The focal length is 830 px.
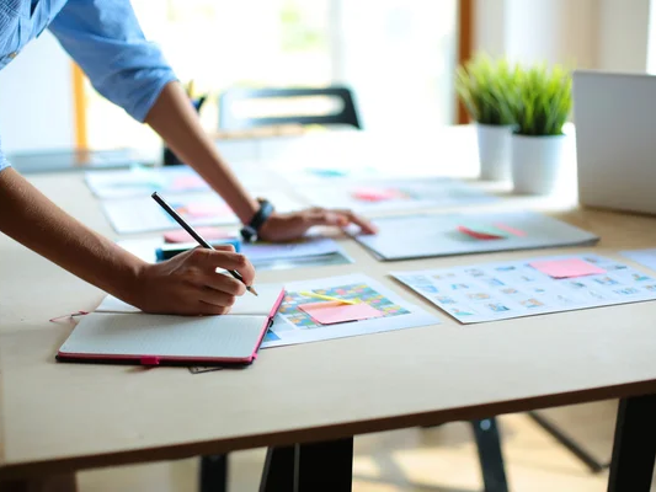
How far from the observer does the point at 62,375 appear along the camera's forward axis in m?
0.84

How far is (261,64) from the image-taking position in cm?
381

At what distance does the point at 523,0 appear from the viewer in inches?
121

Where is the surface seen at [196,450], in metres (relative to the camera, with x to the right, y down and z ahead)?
(-0.11, 0.17, 0.70)

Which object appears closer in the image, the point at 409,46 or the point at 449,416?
the point at 449,416

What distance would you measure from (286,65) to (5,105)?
4.19 feet

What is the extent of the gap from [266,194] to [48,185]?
501 millimetres

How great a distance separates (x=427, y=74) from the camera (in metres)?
3.69

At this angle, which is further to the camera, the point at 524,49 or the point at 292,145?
the point at 524,49

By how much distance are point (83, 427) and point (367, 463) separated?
139cm

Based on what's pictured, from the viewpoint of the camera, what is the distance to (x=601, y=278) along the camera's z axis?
44.8 inches

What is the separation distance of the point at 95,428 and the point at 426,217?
90cm

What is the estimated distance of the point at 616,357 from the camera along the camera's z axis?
874 mm

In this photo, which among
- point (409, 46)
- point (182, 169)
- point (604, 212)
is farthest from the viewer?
point (409, 46)

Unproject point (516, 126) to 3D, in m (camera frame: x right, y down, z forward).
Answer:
(0.39, -0.25, 1.74)

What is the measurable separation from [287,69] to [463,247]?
2.73 meters

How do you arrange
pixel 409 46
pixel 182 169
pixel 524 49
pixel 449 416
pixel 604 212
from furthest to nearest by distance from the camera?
pixel 409 46 → pixel 524 49 → pixel 182 169 → pixel 604 212 → pixel 449 416

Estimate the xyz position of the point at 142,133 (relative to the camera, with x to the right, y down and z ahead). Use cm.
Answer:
(-82, -49, 363)

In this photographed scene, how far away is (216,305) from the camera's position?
0.98 m

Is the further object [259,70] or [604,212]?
[259,70]

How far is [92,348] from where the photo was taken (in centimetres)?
89

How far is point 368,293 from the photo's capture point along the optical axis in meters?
1.09

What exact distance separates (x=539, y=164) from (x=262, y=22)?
2.35 metres
